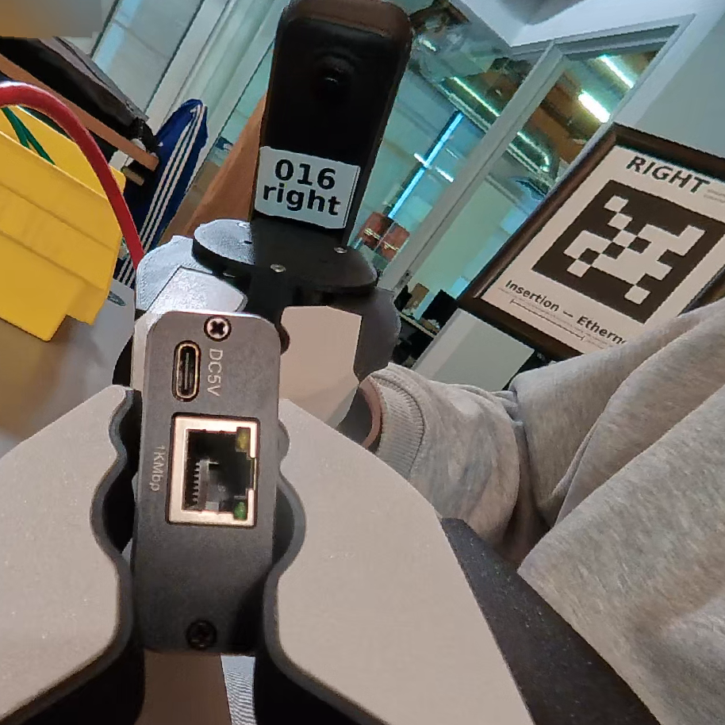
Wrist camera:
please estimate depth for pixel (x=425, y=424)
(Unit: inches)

Around 15.8 in.

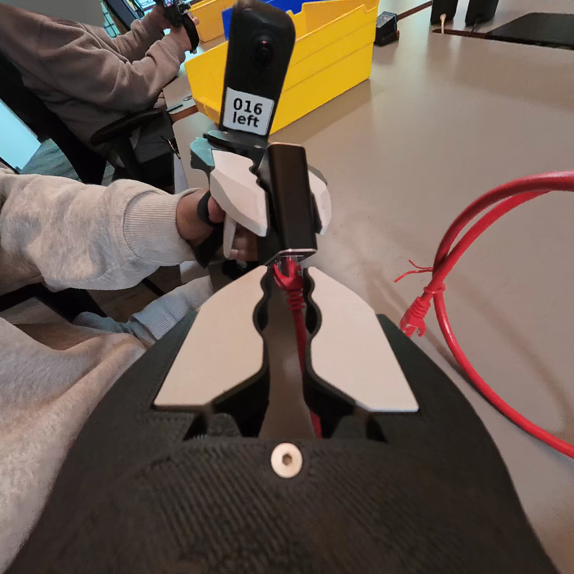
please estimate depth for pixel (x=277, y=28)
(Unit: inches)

Around 6.7 in.

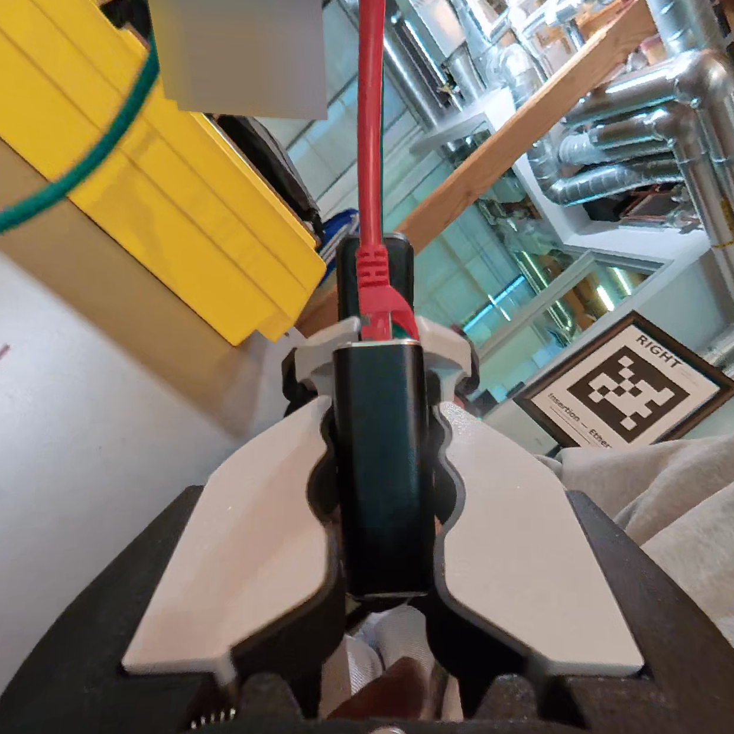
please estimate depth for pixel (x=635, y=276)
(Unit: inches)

Around 154.0 in.

